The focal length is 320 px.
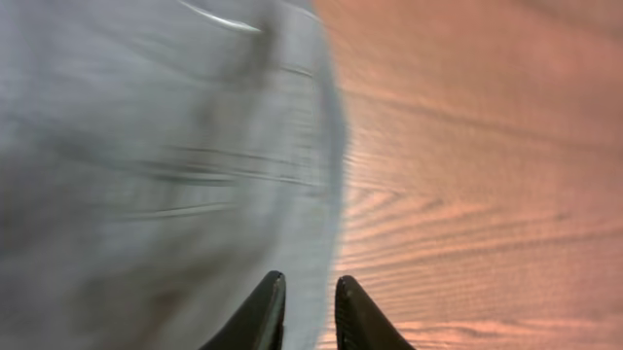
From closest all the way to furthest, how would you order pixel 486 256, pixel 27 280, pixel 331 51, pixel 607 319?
pixel 27 280
pixel 331 51
pixel 486 256
pixel 607 319

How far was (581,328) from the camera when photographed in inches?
14.55

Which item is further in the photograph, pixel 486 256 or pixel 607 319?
pixel 607 319

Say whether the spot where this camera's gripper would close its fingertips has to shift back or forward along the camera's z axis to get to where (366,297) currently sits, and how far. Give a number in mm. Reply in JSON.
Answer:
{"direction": "back", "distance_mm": 20}

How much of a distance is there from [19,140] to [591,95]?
0.595 m

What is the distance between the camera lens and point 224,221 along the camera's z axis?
24.8 centimetres

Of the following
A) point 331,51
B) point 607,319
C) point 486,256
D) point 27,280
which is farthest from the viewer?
point 607,319

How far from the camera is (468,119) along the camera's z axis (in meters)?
0.336

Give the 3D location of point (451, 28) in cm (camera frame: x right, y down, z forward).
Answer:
(14.9, -15.9, 33.7)

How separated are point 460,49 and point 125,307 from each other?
392 millimetres

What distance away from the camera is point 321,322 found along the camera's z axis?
0.269 m

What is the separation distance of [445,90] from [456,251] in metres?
0.166

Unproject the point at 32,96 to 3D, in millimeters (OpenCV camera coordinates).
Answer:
(-191, -54, 214)

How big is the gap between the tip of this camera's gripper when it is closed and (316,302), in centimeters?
18.8

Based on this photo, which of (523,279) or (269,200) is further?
(523,279)

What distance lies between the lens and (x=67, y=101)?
8.67 inches

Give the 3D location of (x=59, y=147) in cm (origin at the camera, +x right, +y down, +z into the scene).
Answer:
(-17.5, -2.0, 21.7)

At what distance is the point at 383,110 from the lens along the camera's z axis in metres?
0.302

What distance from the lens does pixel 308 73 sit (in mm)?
280

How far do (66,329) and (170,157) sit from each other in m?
0.134

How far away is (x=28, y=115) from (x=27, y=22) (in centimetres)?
6.5

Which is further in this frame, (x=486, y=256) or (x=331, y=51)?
(x=486, y=256)

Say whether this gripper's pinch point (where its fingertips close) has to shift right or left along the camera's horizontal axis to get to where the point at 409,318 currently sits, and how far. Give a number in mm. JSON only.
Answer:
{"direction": "right", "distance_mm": 92}

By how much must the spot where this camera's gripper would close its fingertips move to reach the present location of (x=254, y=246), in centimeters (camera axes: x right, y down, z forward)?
(-4.6, 2.3, 15.9)

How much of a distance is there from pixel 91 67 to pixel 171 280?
16.6cm

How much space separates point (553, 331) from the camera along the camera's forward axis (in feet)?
1.164

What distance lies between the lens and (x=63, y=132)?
21.8 cm
